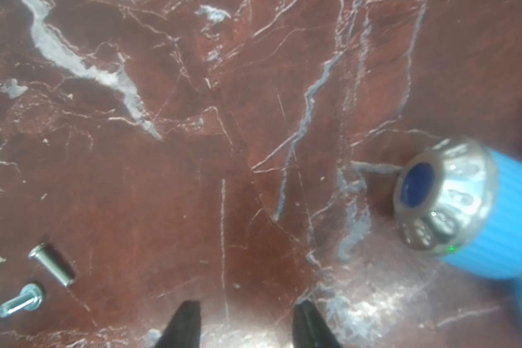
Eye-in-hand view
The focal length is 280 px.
gripper to the bright blue plastic tap at 498,212 move?? left right up down fwd back
(in m) Format: JSON Positive means left and down and forward. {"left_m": -0.069, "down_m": -0.041, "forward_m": 0.000}
